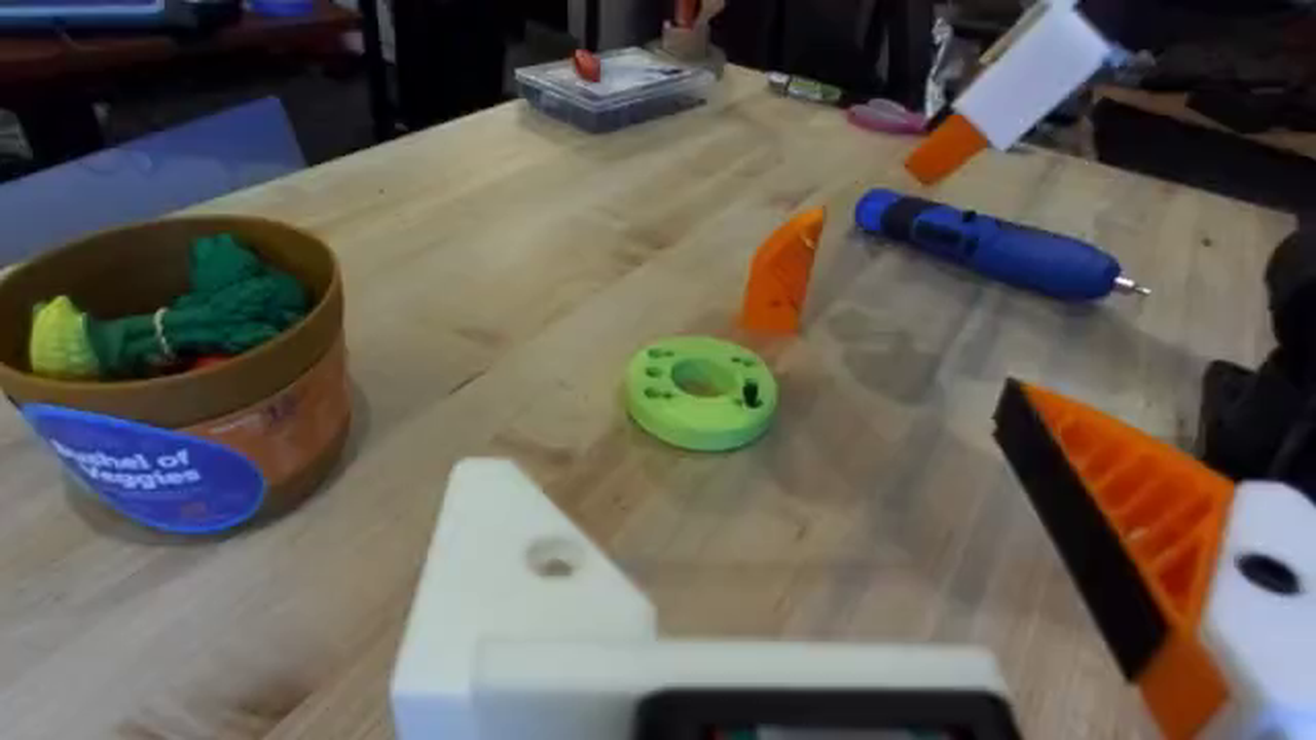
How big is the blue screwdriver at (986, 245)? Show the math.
Real size ≈ 24.3 cm
Edge pixels: (855, 208), (1148, 292)
Size in pixels = √((1148 − 855)² + (292 − 208)²) = 305 px
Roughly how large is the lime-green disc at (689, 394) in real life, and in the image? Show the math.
Real size ≈ 8.6 cm
Edge pixels: (626, 394), (776, 394)
Size in pixels = 776 − 626 = 150 px
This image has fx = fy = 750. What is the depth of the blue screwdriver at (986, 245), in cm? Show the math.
Distance = focal length × real size ÷ size in pixels = 750 × 24.3 ÷ 305 = 59.8 cm
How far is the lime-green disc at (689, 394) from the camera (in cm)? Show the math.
Distance = focal length × real size ÷ size in pixels = 750 × 8.6 ÷ 150 = 43.0 cm
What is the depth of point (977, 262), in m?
0.603
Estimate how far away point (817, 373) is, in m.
0.486
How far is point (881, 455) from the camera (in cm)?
42.9
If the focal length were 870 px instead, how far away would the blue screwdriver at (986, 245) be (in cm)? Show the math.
Distance = focal length × real size ÷ size in pixels = 870 × 24.3 ÷ 305 = 69.3 cm
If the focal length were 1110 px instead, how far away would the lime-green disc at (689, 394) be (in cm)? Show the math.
Distance = focal length × real size ÷ size in pixels = 1110 × 8.6 ÷ 150 = 63.6 cm
